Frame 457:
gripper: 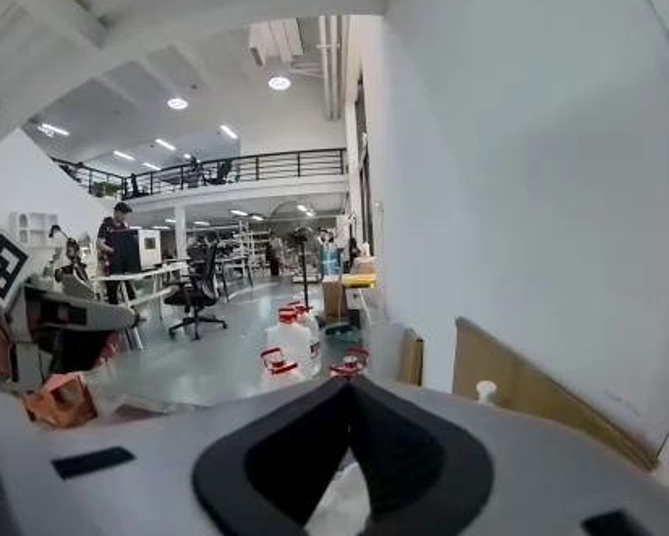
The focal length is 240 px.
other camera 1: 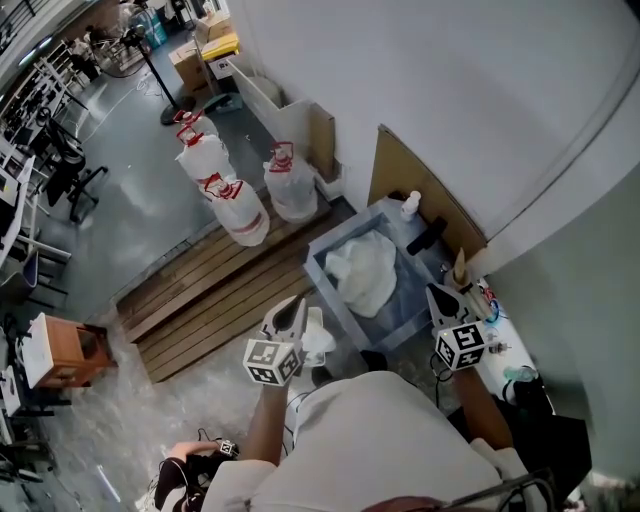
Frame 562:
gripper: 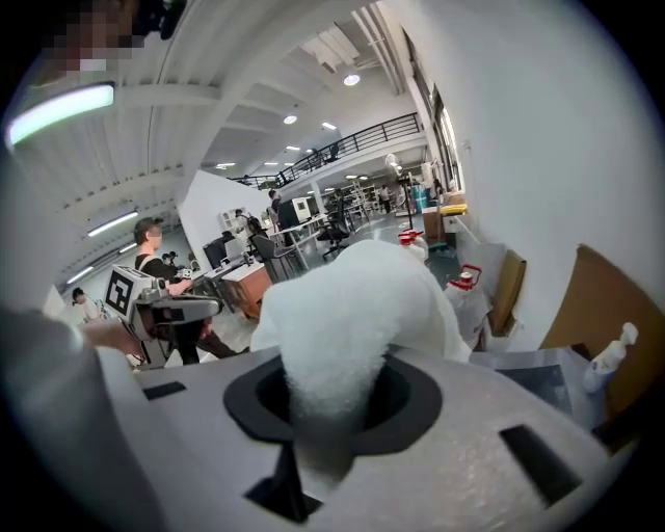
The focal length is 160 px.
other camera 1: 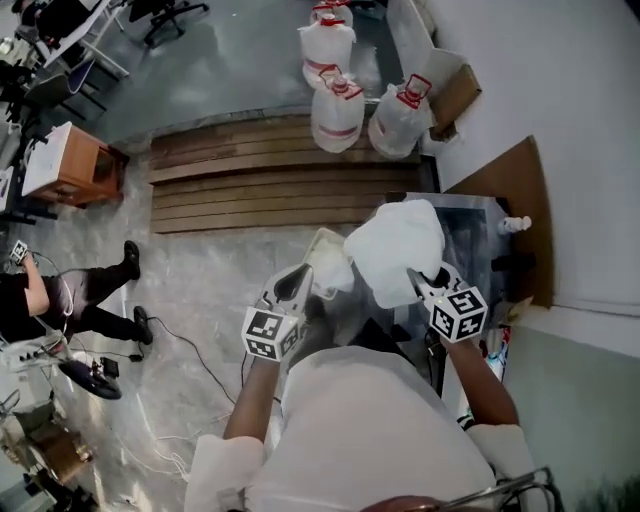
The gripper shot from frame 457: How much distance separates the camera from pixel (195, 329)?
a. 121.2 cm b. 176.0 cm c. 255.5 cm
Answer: c. 255.5 cm
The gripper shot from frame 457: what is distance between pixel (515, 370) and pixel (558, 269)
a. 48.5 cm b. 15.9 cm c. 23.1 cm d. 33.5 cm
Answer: c. 23.1 cm
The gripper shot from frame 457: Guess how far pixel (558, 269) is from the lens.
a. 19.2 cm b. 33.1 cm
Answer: b. 33.1 cm
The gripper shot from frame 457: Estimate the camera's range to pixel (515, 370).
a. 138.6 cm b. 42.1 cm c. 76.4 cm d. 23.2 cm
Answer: b. 42.1 cm
